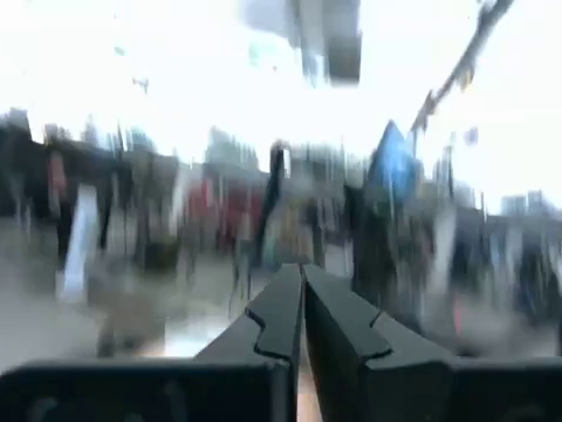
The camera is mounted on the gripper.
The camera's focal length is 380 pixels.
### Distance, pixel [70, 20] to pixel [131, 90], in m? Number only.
0.96

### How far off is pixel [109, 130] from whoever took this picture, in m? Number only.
3.91

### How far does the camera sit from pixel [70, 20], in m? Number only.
3.86

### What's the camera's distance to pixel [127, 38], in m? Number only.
3.91

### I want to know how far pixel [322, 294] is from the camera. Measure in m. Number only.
0.08

